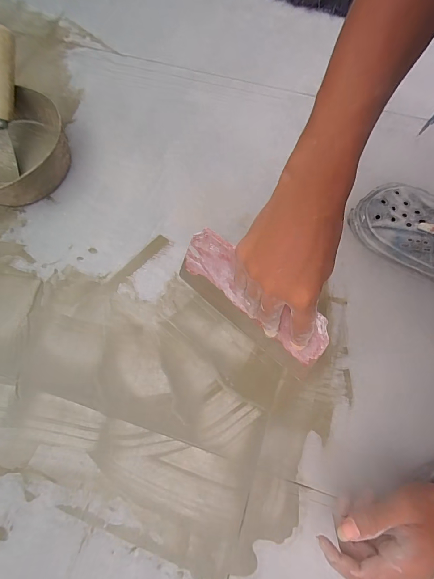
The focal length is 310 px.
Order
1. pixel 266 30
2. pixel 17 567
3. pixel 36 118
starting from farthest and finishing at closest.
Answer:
pixel 266 30, pixel 36 118, pixel 17 567

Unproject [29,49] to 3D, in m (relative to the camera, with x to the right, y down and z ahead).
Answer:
(-0.355, -0.454, 0.585)

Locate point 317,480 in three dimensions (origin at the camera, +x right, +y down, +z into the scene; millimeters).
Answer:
(116, 223, 362)

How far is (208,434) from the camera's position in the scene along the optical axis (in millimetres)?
381

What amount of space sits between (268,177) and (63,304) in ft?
1.180

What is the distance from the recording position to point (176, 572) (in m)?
0.337

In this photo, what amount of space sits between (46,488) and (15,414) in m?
0.097

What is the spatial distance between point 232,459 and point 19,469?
26.1 cm

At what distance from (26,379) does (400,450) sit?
0.470 meters

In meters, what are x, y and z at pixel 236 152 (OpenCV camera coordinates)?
(0.031, -0.221, 0.504)

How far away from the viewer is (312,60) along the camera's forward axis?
22.21 inches

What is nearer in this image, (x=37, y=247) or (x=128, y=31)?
(x=37, y=247)

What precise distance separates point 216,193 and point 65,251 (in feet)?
0.813

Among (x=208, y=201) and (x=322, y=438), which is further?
(x=208, y=201)

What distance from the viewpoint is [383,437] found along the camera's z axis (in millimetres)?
373

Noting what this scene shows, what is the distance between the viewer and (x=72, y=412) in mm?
389

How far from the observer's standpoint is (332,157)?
239 mm

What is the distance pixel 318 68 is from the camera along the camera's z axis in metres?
0.555

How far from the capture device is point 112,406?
0.392 m

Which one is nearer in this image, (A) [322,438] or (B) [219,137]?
(A) [322,438]

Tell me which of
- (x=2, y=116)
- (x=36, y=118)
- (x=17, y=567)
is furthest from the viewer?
(x=36, y=118)

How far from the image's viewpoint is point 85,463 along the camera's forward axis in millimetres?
372

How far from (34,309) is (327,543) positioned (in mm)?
445
